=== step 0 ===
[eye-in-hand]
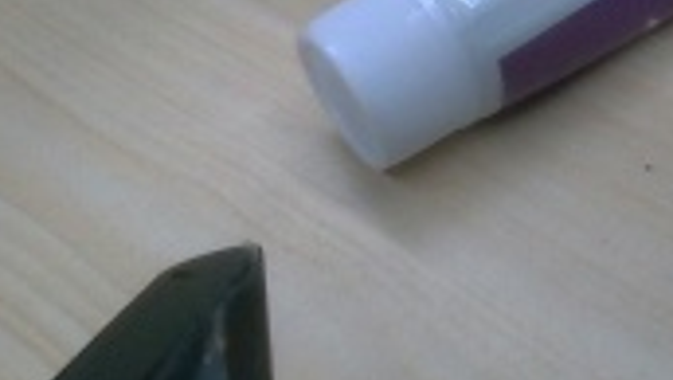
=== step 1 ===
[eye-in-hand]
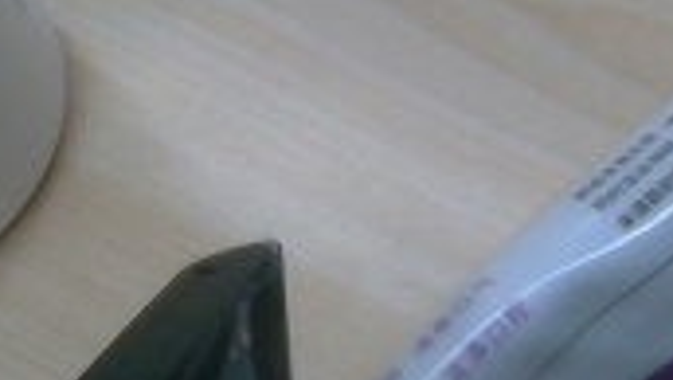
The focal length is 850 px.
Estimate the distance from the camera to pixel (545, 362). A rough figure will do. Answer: 10 cm
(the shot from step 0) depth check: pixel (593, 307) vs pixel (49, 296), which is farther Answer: pixel (49, 296)
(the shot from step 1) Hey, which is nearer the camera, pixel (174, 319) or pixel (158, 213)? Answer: pixel (174, 319)
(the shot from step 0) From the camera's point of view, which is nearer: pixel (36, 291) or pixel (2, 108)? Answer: pixel (36, 291)
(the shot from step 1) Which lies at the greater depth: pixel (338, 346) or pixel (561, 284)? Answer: pixel (338, 346)
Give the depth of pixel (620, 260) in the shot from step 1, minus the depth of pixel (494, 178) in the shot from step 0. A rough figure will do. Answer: -5 cm
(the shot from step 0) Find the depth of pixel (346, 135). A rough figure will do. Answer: 15 cm
